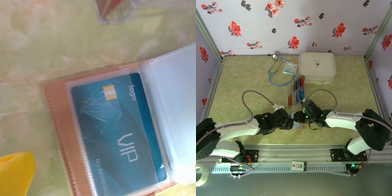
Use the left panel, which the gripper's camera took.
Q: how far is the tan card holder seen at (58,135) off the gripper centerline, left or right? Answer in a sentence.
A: In the left-right direction, the tan card holder seen at (58,135) is displaced from the claw by 4.1 cm left.
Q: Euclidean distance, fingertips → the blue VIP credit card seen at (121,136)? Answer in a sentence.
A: From the end effector fingertips to the blue VIP credit card seen at (121,136) it is 2.7 cm.
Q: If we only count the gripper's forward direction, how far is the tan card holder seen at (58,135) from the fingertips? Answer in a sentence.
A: Depth-wise, along the approach, the tan card holder seen at (58,135) lies in front of the fingers by 2.1 cm.
